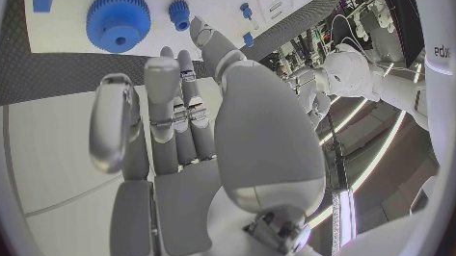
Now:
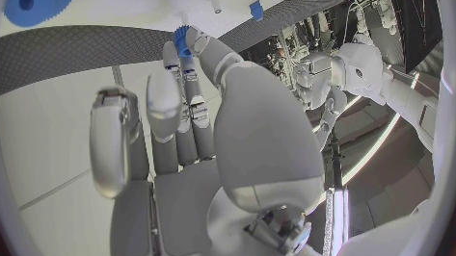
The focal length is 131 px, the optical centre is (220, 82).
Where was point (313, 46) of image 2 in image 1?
[309, 59]
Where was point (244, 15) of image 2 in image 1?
[239, 44]
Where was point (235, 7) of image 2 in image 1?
[231, 40]
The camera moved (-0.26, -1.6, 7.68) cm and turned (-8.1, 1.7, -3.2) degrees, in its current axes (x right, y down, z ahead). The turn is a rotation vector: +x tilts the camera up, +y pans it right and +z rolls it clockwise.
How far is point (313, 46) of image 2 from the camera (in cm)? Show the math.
Same point in image 1: (309, 59)
Lens distortion: too large to triangulate
Estimated depth ≈ 62.5 cm
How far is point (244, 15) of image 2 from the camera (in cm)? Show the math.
Same point in image 1: (239, 44)
Lens distortion: too large to triangulate
Estimated depth ≈ 25.6 cm
